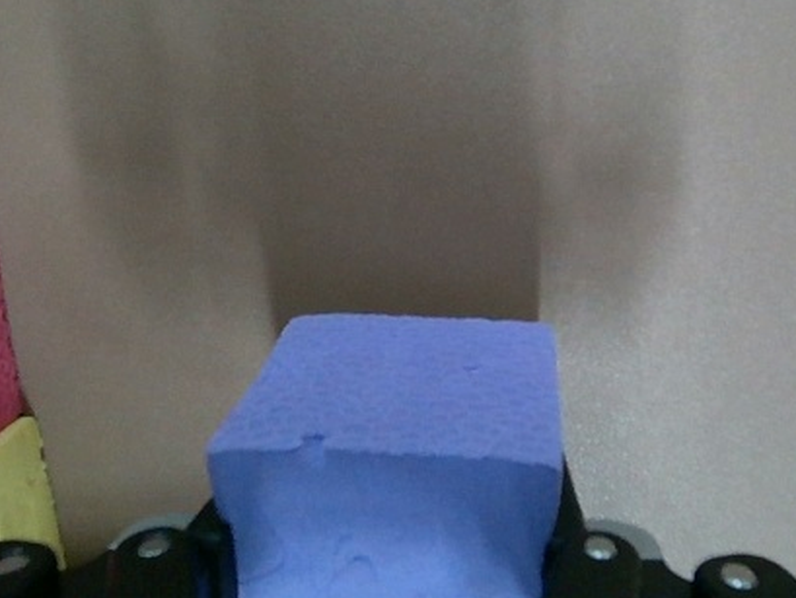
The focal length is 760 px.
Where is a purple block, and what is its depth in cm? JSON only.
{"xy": [384, 466], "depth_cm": 11.5}
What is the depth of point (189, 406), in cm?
19.9
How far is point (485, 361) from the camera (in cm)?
14.2
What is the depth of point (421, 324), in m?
0.16
